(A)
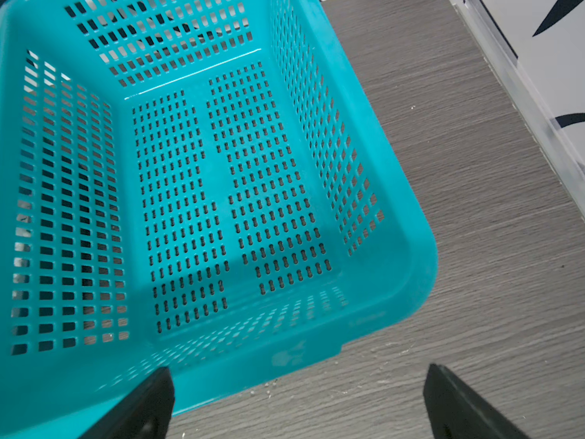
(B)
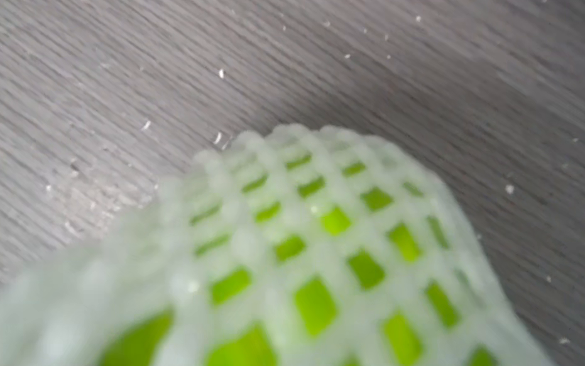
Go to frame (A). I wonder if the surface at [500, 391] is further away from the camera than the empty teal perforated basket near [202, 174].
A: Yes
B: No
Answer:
B
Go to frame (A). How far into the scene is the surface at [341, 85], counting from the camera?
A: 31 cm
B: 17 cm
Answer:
B
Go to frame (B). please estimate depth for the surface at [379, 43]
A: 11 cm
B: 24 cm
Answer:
A
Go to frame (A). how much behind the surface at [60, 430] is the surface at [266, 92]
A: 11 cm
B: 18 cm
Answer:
B
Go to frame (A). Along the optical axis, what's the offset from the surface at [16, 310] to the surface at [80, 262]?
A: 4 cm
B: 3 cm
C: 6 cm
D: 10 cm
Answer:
A
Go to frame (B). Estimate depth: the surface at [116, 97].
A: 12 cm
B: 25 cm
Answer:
A
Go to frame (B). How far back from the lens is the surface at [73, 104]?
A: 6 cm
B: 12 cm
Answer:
B
